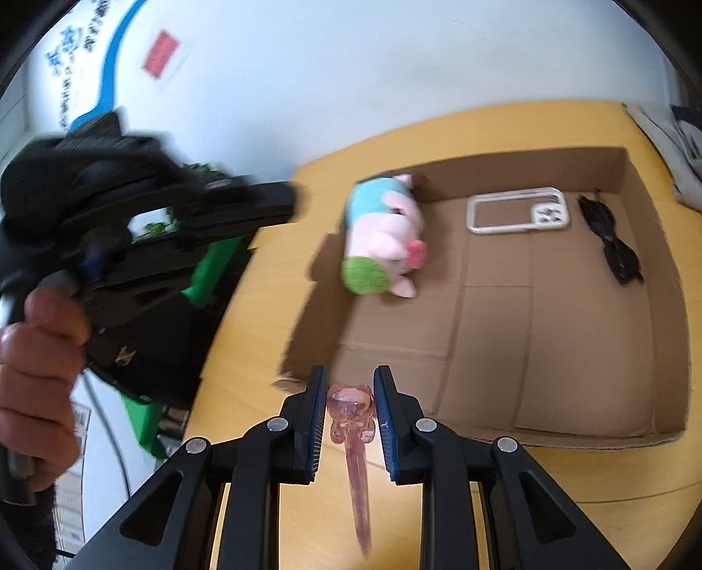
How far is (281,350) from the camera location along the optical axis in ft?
1.570

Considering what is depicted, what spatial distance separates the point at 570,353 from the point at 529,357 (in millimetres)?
49

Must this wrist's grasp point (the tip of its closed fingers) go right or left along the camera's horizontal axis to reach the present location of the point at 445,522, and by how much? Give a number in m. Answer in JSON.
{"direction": "right", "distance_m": 0.021}

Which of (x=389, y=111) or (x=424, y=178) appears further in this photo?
(x=389, y=111)

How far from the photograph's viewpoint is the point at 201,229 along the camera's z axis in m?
0.108

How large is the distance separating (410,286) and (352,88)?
2.060 feet

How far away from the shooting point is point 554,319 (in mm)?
236

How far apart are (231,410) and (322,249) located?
37.9cm

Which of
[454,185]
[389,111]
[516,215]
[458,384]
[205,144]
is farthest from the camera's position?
[205,144]

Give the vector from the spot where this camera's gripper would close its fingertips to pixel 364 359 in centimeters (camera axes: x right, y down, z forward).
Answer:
(2.1, 4.2, 23.2)

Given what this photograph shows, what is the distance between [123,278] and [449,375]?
312 mm

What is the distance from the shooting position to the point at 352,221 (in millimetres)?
375

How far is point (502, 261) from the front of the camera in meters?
0.306

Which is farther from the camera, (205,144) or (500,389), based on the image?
(205,144)

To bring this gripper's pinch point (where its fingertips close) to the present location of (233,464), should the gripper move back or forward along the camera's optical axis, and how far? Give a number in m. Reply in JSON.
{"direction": "back", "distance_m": 0.064}

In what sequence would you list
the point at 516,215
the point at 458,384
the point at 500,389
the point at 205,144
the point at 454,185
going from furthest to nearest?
the point at 205,144, the point at 454,185, the point at 516,215, the point at 458,384, the point at 500,389

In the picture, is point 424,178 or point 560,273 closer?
point 560,273

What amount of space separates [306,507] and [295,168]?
1066 mm

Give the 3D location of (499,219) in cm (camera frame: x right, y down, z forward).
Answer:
(21.9, -11.9, 33.3)

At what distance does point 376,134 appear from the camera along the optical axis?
71.9 centimetres

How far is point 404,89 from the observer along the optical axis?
54.5 centimetres

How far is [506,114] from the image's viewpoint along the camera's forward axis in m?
0.438

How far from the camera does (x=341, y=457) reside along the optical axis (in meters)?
0.312

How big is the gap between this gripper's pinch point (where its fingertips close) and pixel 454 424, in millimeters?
191

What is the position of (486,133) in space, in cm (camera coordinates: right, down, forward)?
(30.1, -36.4, 44.4)

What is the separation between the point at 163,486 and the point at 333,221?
1.930ft

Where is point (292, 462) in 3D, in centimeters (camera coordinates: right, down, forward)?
(-1.7, 4.9, 6.9)
